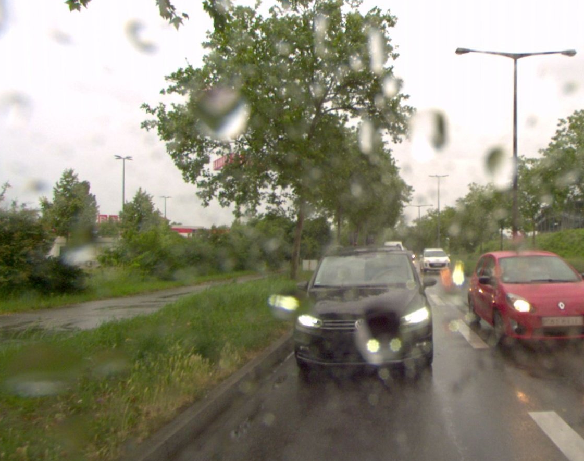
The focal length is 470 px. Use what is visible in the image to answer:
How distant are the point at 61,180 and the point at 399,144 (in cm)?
2197

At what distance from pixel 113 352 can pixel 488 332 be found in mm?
5981

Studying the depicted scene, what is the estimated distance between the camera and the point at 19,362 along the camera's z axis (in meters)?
6.17

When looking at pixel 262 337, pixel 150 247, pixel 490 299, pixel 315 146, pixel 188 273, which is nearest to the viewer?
pixel 490 299

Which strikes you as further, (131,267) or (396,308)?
(131,267)

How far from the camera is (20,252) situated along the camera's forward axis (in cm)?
1624

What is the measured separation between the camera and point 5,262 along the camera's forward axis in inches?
626

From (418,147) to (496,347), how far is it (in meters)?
12.4

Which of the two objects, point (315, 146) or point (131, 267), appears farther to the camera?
point (131, 267)

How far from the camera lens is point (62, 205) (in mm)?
30821

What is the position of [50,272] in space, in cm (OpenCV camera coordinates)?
(-733, 140, 1711)

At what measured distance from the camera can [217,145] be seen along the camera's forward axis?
19.3 m

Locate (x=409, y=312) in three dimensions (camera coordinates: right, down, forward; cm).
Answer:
(148, 102, 566)

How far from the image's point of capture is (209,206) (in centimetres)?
1972

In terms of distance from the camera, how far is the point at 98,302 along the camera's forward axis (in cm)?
1717

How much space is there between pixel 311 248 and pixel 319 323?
50.2 metres

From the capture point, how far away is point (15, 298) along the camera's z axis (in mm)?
15753

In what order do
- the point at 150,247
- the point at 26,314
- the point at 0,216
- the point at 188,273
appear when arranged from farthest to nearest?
the point at 188,273 → the point at 150,247 → the point at 0,216 → the point at 26,314

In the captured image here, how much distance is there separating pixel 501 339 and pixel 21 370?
20.2ft

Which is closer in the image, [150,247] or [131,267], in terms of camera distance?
[131,267]

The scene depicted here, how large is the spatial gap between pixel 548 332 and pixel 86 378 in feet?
20.2

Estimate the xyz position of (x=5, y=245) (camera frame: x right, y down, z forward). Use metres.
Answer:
(-8.10, 0.50, 16.24)

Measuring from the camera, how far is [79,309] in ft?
50.9
